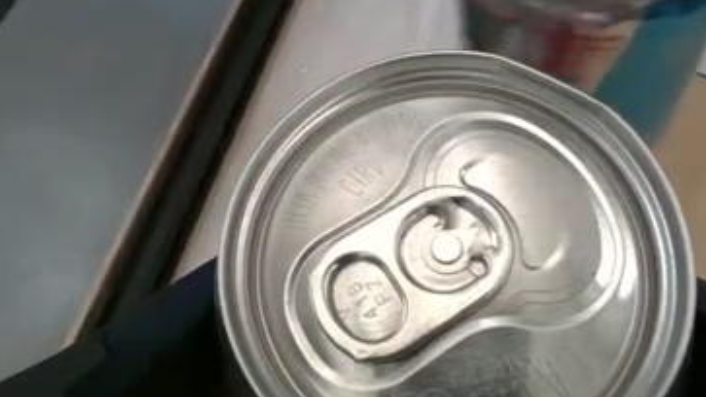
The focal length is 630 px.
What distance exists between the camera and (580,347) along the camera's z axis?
0.253 feet

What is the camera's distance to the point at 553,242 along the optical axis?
81mm

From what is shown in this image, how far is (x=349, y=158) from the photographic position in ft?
0.284

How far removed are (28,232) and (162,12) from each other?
62.6cm

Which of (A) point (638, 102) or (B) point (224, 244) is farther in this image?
(A) point (638, 102)

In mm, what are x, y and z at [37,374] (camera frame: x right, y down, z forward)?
(-33, 18, 66)

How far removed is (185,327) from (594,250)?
5.3cm

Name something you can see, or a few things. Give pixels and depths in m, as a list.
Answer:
- silver-topped can [452,269]: 0.080 m

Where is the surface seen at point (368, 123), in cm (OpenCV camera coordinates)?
(0.2, -1.0, 8.8)

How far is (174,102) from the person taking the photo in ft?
4.661

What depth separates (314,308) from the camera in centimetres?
8.0

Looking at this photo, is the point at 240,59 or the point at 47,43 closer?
the point at 240,59

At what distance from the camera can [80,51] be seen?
1.527m

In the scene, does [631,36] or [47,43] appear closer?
[631,36]

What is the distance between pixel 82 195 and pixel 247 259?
1.374 meters

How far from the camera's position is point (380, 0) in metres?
0.351

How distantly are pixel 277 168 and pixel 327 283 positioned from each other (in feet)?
0.057

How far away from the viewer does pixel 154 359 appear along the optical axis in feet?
0.238
